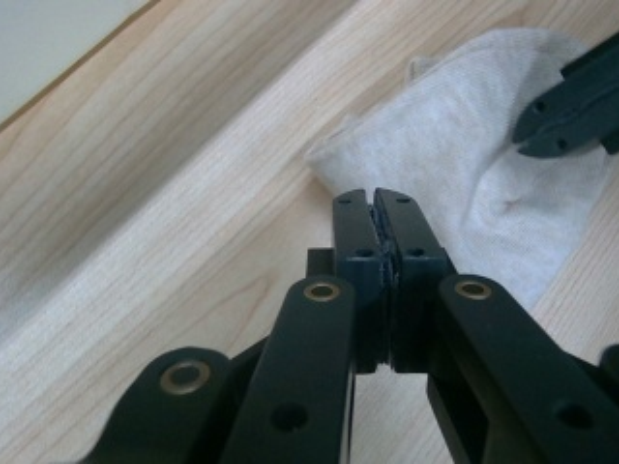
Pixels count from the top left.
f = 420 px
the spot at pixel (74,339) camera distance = 12.5 cm
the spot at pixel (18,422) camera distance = 12.1 cm
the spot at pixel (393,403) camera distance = 13.6 cm
